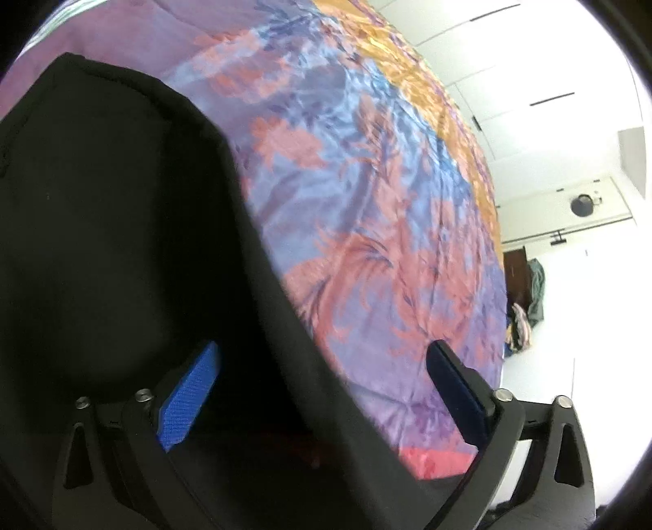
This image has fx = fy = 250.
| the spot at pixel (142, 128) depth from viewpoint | 12.5 cm |
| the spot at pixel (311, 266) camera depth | 22.0 cm |
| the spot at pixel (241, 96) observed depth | 18.8 cm |
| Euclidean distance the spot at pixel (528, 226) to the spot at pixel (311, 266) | 285.0 cm |
